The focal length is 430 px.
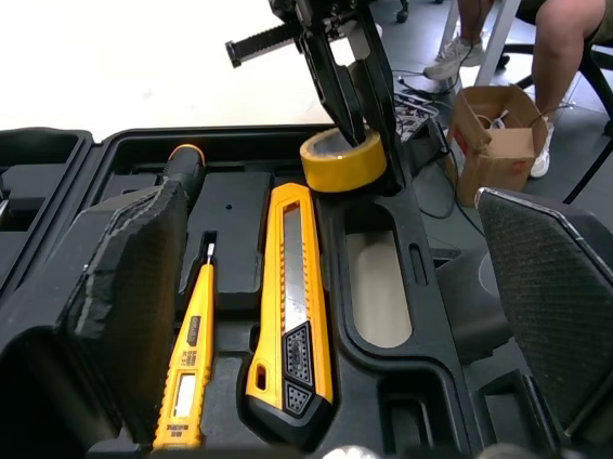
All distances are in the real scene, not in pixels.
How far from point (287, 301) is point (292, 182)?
82mm

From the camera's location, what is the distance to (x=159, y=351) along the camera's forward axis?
2.99 inches

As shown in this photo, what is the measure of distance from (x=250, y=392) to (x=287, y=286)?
0.050m

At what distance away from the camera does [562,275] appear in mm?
69

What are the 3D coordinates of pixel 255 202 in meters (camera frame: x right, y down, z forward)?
(-0.027, -0.014, 0.226)

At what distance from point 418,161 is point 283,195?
7.9 cm

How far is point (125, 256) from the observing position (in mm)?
63

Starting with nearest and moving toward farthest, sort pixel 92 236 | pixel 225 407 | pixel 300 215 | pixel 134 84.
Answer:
pixel 92 236 → pixel 225 407 → pixel 300 215 → pixel 134 84

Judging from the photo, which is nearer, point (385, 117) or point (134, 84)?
point (385, 117)

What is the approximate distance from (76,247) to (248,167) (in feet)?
0.650

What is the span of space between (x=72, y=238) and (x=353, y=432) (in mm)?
129

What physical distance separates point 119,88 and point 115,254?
0.347m

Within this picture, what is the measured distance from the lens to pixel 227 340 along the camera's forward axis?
0.598 feet

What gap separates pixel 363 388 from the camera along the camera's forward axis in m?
0.167

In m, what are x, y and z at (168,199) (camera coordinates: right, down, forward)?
(-0.027, -0.006, 0.084)

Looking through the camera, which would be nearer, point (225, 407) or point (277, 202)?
point (225, 407)

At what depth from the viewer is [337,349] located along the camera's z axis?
17.7 cm

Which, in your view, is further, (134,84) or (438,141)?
(134,84)

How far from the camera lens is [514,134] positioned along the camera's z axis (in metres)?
1.303

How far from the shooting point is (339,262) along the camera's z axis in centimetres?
20.1

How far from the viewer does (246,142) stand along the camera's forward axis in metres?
0.254

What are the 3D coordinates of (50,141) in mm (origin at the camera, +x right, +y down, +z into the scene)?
(-160, -55, 263)

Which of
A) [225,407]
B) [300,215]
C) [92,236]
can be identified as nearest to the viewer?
[92,236]
